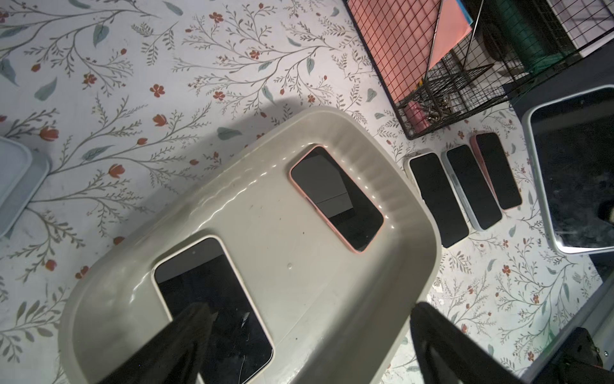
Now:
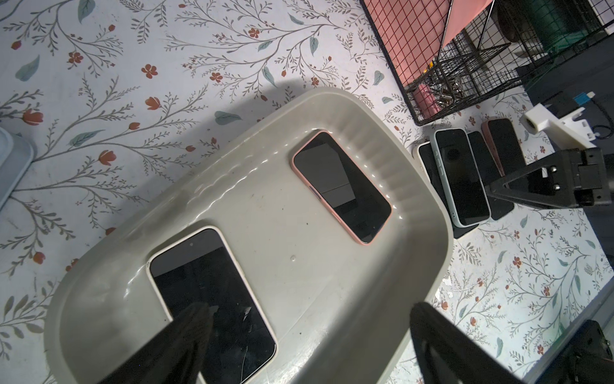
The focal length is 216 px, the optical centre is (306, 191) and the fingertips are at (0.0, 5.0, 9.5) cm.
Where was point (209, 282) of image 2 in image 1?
[210, 289]
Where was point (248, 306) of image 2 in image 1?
[247, 312]
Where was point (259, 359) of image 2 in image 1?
[256, 363]
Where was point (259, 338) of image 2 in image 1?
[257, 343]
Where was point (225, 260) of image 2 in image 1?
[225, 267]
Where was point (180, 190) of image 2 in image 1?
[185, 202]
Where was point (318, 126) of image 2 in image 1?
[314, 140]
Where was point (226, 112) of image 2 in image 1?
[228, 128]
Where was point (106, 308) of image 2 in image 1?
[113, 313]
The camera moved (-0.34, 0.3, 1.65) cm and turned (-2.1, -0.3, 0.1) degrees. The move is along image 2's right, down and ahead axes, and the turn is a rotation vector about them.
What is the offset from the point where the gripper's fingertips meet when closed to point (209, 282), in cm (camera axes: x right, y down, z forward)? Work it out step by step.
In image 1: (210, 289)
Lens distortion: small
Without the rotation = (210, 289) rotated by (2.1, 0.3, -0.1) degrees = (213, 280)
Disparity in x = 213 - 209 = 4 px, too small to triangulate
Depth ≈ 22.2 cm
Right of the camera ≈ -10.0 cm
Down from the camera ≈ 8.8 cm
Offset = (right, down, depth) - fingertips = (-10.0, 8.8, 22.2) - (0.0, 5.0, 9.5) = (-10.0, 3.8, 12.7) cm
Is that point where the fingertips would close? no
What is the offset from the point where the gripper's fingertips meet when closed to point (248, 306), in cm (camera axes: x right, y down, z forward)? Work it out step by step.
In image 1: (247, 312)
Lens distortion: small
Without the rotation = (247, 312) rotated by (2.1, 0.3, -0.1) degrees = (250, 302)
Disparity in y = 302 - 306 = -4 px, too small to triangulate
Depth ≈ 22.8 cm
Right of the camera ≈ -6.1 cm
Down from the camera ≈ 11.4 cm
Offset = (right, down, depth) - fingertips = (-6.1, 11.4, 22.8) - (0.0, 5.0, 9.5) = (-6.1, 6.4, 13.3) cm
Is that point where the fingertips would close? no
